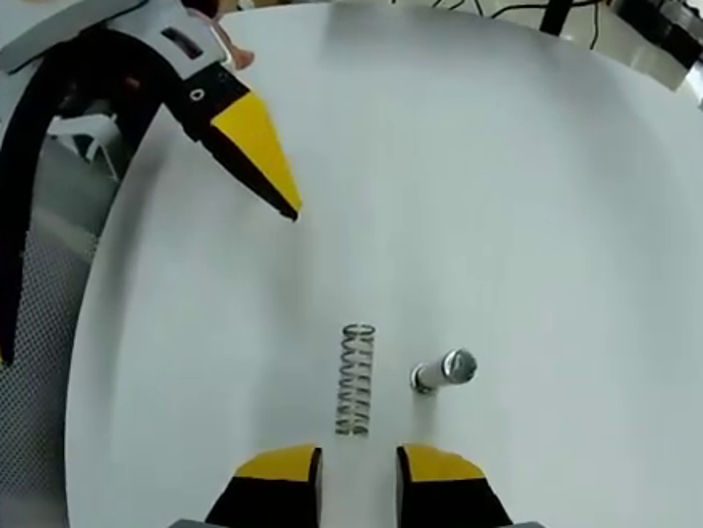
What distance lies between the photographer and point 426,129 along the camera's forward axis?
22.5 cm

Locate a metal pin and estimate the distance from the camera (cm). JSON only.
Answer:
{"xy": [442, 371], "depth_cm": 10.5}

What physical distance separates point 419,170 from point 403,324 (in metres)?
0.100

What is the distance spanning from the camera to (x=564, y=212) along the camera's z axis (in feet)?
0.648

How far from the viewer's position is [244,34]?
29.8 cm

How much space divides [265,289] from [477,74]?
0.257 m

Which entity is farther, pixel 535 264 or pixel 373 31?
pixel 373 31

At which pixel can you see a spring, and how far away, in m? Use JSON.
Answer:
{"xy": [357, 377], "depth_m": 0.157}

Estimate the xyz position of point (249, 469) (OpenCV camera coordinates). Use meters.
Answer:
(-0.030, 0.059, 0.083)

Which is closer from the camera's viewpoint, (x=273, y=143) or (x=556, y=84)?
(x=273, y=143)

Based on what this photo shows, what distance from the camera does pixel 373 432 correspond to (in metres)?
0.146

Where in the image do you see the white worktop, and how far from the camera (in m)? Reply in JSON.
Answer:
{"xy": [543, 164], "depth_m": 0.215}

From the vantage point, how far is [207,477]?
0.136 m

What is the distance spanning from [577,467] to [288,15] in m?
0.481

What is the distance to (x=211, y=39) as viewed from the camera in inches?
4.64

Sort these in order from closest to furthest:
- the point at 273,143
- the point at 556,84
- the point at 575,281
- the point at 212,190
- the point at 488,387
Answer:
1. the point at 273,143
2. the point at 488,387
3. the point at 575,281
4. the point at 212,190
5. the point at 556,84

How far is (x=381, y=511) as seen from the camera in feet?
0.425

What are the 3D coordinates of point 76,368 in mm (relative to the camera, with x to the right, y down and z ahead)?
(-178, 61, 158)

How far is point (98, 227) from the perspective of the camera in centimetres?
20.4

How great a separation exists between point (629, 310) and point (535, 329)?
0.084m
